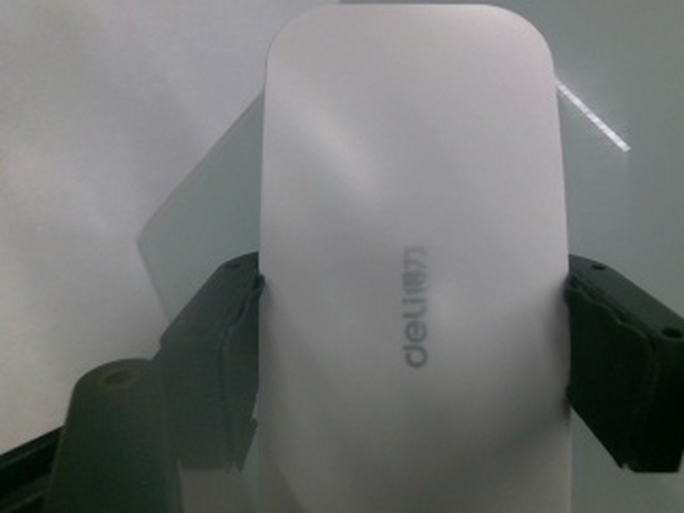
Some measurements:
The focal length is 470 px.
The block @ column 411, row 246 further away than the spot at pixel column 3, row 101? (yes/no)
No.
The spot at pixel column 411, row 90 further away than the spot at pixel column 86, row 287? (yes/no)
No.
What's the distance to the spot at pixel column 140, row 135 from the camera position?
23.6 cm.
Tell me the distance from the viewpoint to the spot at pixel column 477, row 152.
9.1 cm.
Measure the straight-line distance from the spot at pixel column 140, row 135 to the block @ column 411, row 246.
19.5 cm.
